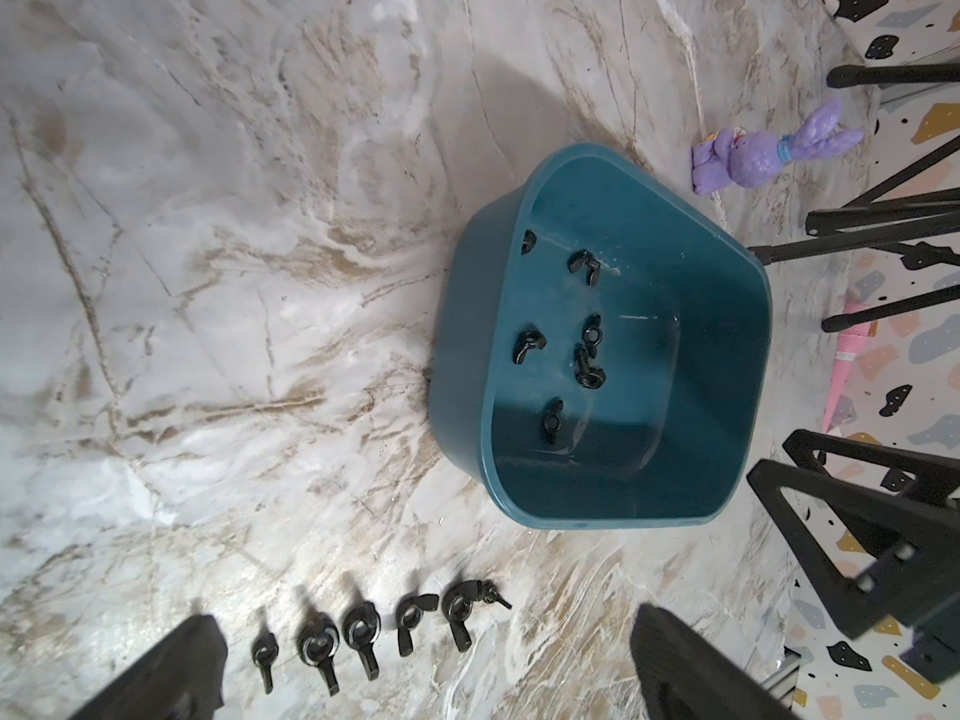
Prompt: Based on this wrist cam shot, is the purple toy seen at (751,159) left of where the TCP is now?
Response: No.

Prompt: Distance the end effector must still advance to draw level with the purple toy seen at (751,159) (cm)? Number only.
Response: 26.8

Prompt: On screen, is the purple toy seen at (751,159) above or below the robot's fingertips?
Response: Above.

